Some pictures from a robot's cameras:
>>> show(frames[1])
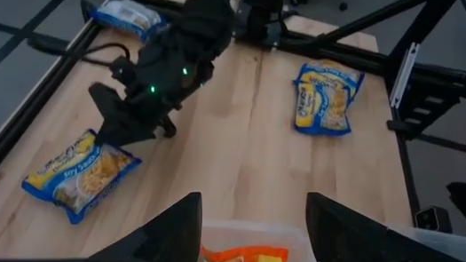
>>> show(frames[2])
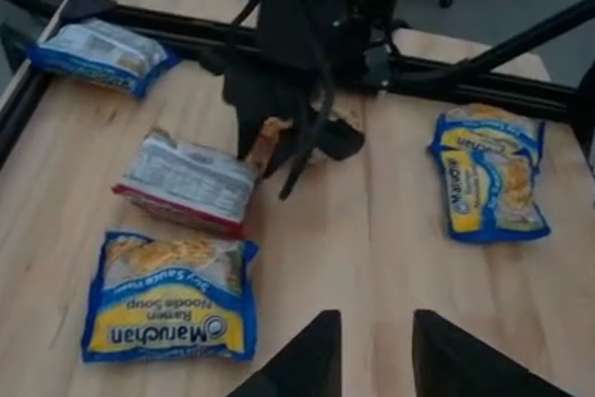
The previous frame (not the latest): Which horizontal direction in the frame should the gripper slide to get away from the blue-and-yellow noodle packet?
Right
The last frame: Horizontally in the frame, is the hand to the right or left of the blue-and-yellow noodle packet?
Right
